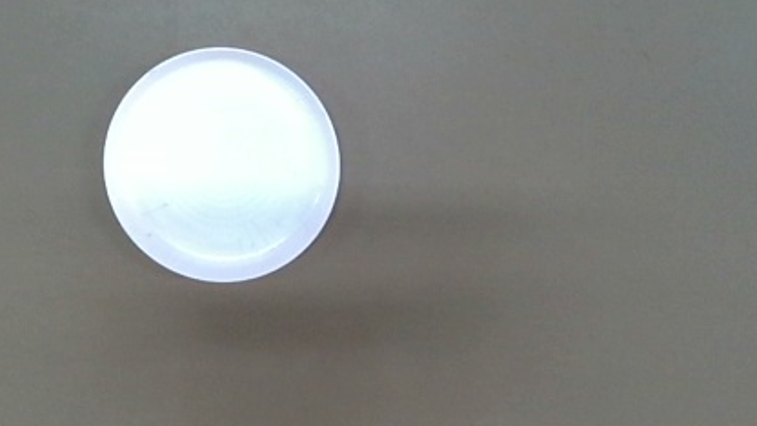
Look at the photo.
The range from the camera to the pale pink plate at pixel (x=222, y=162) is 56.1 cm.
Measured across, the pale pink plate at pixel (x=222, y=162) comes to 18.3 cm.
